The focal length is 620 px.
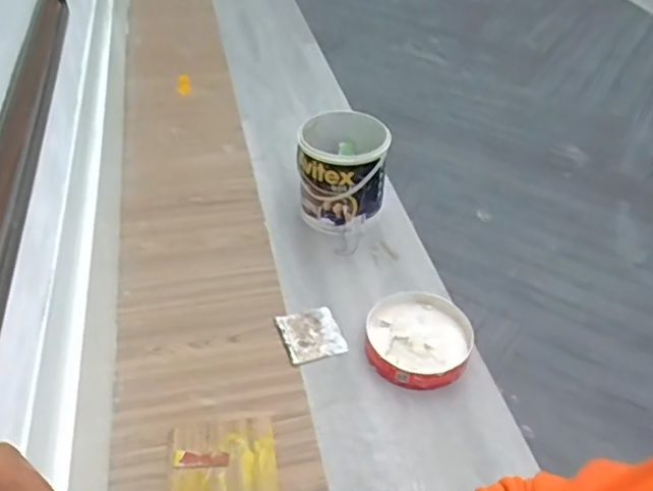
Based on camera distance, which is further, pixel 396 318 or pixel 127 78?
pixel 127 78

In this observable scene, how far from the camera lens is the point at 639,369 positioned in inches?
40.26

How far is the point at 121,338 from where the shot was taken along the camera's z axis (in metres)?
1.045

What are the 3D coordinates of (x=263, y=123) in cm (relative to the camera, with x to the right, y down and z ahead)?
(-16.1, -31.3, 158.9)

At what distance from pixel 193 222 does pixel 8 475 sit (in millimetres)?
1035

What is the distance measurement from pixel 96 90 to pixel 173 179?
249 mm

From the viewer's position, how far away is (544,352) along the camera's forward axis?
1.034m

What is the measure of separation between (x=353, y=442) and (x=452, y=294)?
1.215 feet

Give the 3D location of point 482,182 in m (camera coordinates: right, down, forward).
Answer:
(0.366, -0.147, 1.443)

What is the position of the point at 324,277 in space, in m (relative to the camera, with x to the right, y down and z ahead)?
(-0.003, 0.061, 1.172)

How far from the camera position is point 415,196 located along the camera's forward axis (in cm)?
137.4

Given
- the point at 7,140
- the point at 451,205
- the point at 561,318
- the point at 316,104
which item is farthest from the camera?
the point at 316,104

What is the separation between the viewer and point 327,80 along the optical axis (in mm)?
1806

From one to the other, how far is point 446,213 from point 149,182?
0.657m

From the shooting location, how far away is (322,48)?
198.9cm

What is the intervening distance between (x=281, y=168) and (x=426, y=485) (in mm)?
800

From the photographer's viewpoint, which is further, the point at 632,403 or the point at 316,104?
the point at 316,104

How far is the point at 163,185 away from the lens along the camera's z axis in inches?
54.51

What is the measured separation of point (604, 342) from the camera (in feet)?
3.493

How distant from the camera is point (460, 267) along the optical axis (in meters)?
1.191

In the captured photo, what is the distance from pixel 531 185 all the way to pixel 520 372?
0.588 metres

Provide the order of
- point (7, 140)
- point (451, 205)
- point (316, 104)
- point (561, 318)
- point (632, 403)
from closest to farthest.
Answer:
1. point (7, 140)
2. point (632, 403)
3. point (561, 318)
4. point (451, 205)
5. point (316, 104)

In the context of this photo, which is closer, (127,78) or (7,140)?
(7,140)
